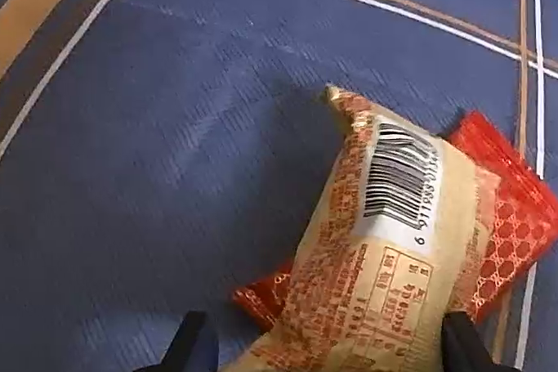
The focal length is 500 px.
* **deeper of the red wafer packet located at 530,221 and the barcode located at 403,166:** The red wafer packet
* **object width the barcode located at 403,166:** 2 cm
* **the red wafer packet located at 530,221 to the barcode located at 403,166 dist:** 7 cm
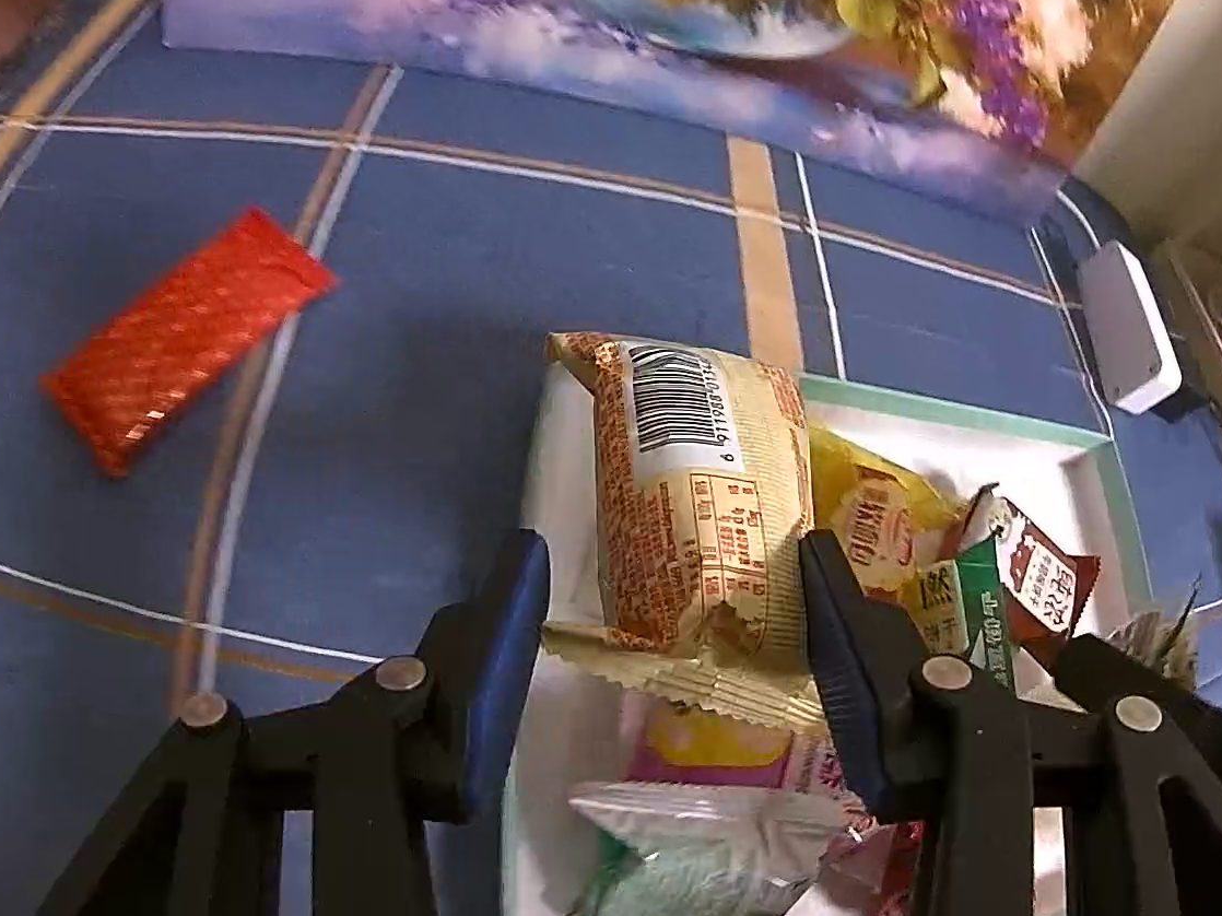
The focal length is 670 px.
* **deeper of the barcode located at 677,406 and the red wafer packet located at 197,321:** The red wafer packet
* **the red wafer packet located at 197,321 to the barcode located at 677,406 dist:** 19 cm
